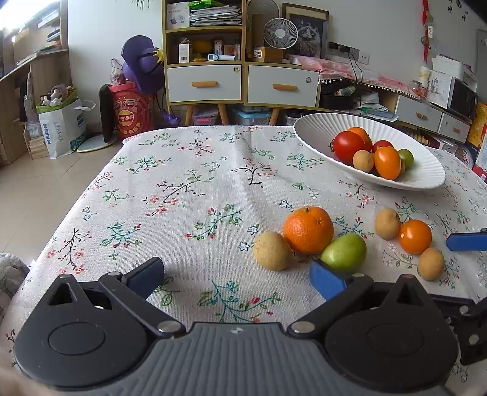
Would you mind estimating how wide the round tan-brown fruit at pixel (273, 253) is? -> To fit around the round tan-brown fruit at pixel (273, 253), the fingers should spread 2.4cm.
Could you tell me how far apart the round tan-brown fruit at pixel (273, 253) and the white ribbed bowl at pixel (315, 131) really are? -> The 3D distance between the round tan-brown fruit at pixel (273, 253) and the white ribbed bowl at pixel (315, 131) comes to 21.5cm.
